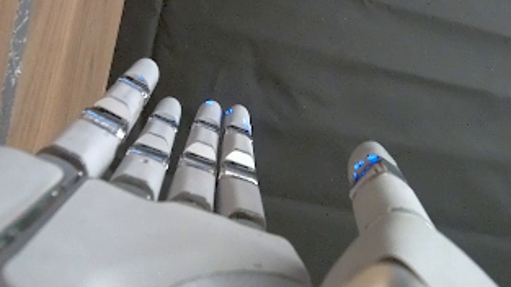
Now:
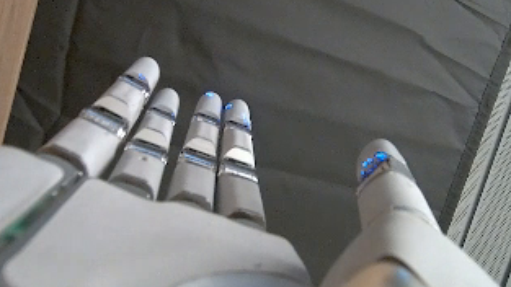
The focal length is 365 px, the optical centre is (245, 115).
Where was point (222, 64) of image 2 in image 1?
[303, 99]
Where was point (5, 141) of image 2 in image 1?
hidden
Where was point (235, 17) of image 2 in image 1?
[314, 46]
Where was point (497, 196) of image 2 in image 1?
out of view
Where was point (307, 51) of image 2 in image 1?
[397, 75]
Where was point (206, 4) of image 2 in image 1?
[282, 36]
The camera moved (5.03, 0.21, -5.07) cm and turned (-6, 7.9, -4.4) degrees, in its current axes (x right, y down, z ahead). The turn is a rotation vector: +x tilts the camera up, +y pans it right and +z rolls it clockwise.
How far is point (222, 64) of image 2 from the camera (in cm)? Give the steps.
In image 1: (303, 99)
Lens distortion: small
Without the rotation = (303, 99) rotated by (6, -7.9, 4.4) degrees = (255, 63)
Shift in x = 255 − 222 = 33 px
Pixels from centre = 255 − 245 = 10 px
Depth = (focal length × move right − pixels from centre × move ahead) / shift = (365 × 5.03 − 10 × (-5.07)) / 33 = (1835.95 − (-50.7)) / 33 = 1886.65 / 33 = 57.2 cm
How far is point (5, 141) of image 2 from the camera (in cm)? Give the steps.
In image 1: hidden, so can't triangulate
Depth by eye ≈ 51.9 cm
